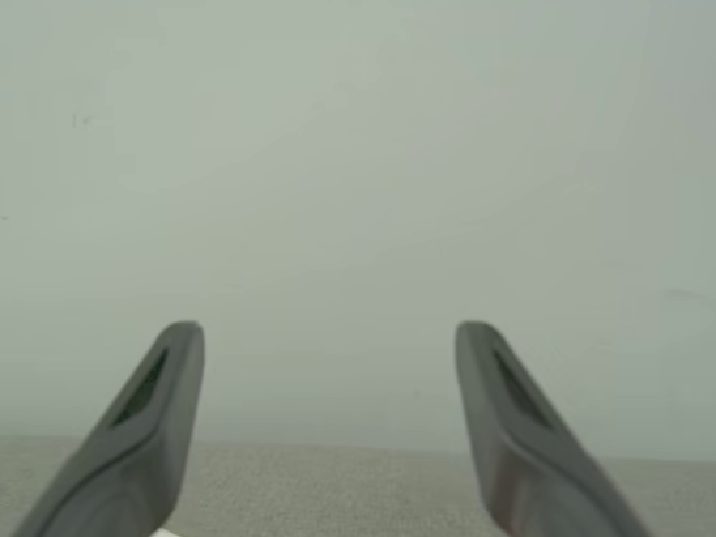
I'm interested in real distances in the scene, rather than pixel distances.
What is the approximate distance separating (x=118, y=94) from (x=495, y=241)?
0.373m

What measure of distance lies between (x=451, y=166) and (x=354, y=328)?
0.579ft

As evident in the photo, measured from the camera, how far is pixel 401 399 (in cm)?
62.9

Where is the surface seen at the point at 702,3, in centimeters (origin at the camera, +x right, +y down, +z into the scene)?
(27.1, -20.9, 52.2)

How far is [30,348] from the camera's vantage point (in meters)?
0.666

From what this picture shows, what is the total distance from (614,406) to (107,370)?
0.512 m

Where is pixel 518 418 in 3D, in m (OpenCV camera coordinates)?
(0.021, 0.020, 0.084)

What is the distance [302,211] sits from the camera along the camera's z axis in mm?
595

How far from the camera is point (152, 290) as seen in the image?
63.2 centimetres

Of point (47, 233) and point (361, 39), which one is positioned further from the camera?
point (47, 233)

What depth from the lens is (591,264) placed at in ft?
1.895

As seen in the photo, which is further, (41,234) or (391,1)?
(41,234)

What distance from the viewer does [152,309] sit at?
637mm

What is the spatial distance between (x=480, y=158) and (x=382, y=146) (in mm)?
86

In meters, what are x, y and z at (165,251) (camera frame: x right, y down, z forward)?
(-0.191, -0.017, 0.621)

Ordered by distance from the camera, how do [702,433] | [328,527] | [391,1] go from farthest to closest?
[702,433] → [391,1] → [328,527]

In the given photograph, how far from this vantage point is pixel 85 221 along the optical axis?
62.2cm

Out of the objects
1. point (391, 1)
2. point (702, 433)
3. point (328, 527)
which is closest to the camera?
point (328, 527)

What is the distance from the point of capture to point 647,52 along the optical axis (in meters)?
0.535

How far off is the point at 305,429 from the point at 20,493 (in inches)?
11.60

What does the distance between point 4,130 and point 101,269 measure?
0.164 m

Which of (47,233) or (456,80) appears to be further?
(47,233)

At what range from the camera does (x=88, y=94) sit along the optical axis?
59.2 centimetres
